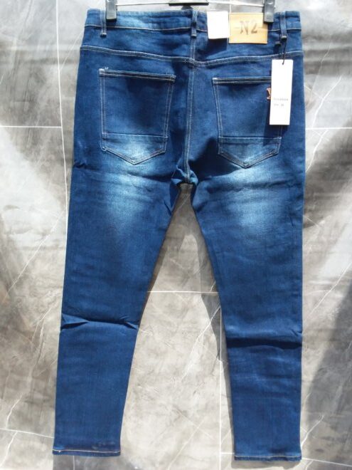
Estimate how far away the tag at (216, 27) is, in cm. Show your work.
Endpoints: (217, 11), (217, 39)
True span ≈ 5.7 cm
Apparent span = 39 - 11 = 28 px
Focal length ≈ 370 px
Depth = focal length * true span / apparent span = 370 * 5.7 / 28 = 75.3 cm
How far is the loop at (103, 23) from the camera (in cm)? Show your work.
Endpoints: (103, 9), (103, 37)
True span ≈ 5.9 cm
Apparent span = 37 - 9 = 28 px
Depth = focal length * true span / apparent span = 370 * 5.9 / 28 = 78.0 cm
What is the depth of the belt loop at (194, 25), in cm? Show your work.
Endpoints: (194, 10), (193, 37)
True span ≈ 5.5 cm
Apparent span = sqrt((194 - 193)^2 + (37 - 10)^2) = 27 px
Depth = focal length * true span / apparent span = 370 * 5.5 / 27 = 75.4 cm
